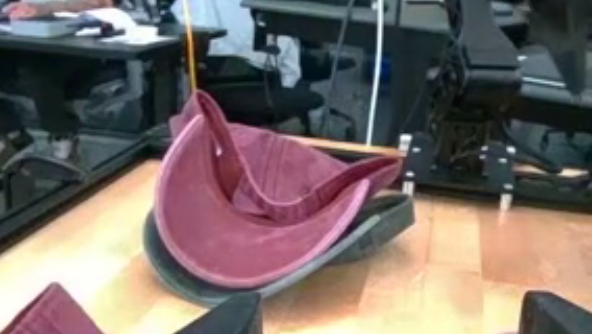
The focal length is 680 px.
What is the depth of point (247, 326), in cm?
9.1
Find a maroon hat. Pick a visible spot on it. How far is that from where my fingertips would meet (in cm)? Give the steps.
Where the fingertips would meet: at (398, 325), depth ≈ 11.0 cm
Maroon hat: at (257, 199), depth ≈ 58.8 cm
Ahead = object depth − fingertip depth = 58.8 − 11.0 = 47.8 cm
Right of the fingertips ≈ -7.8 cm
Down from the fingertips ≈ -2.6 cm
Distance = √(ahead² + right² + down²) = √(47.8² + (-7.8)² + (-2.6)²) = 48.5 cm
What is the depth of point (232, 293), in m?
0.51
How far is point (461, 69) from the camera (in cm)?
71.4
